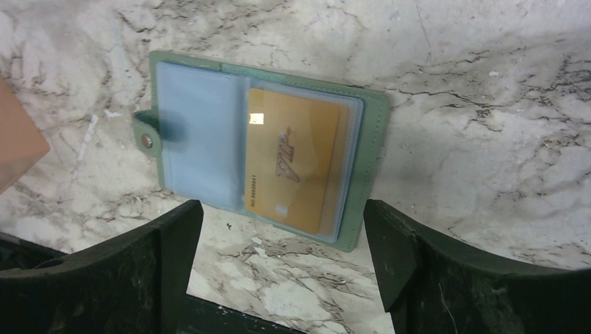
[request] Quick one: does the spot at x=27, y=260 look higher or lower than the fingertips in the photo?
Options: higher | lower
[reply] lower
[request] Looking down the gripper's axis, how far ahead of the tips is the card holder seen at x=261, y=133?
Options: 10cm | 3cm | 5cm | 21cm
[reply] 5cm
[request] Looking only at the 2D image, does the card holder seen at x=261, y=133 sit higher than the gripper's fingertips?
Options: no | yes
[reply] yes
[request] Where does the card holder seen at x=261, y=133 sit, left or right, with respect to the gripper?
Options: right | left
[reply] left
